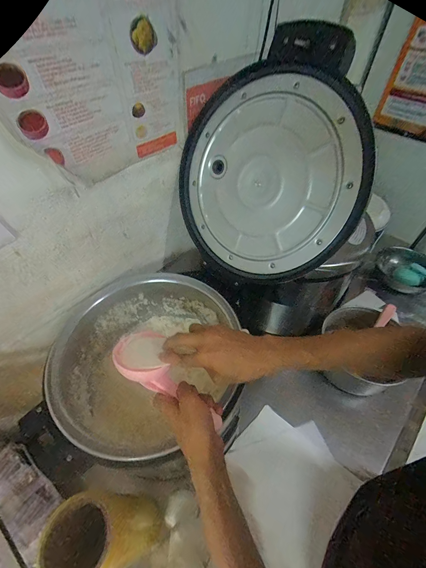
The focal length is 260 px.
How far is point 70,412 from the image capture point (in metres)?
0.44

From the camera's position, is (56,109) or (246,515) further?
(246,515)

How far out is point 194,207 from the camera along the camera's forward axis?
580mm

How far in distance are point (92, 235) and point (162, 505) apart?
591 millimetres

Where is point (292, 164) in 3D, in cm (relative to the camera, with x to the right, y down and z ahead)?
(12.2, -18.3, 39.8)

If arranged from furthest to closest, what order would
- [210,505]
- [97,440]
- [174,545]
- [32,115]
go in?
[174,545]
[97,440]
[32,115]
[210,505]

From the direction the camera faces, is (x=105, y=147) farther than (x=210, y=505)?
Yes

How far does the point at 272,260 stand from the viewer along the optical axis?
0.52 meters

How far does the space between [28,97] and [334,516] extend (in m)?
0.92

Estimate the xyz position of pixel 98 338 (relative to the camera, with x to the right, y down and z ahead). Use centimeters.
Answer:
(-26.2, 12.5, 59.0)

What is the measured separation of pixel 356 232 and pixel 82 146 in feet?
1.47

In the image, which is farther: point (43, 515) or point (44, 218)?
point (43, 515)

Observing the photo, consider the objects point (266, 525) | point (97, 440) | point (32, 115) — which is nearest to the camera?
point (32, 115)

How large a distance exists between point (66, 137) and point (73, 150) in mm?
18

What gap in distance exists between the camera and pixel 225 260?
1.839 ft

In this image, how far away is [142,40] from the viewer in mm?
374

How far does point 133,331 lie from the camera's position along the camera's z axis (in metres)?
0.67

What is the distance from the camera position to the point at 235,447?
2.168ft

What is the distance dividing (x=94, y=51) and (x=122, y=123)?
0.300 ft

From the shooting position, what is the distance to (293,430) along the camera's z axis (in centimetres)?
67.4

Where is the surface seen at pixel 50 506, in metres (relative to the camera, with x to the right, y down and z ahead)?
(-0.321, 0.440, 0.511)

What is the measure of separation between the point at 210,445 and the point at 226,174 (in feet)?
1.49

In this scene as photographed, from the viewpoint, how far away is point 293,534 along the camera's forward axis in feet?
1.81
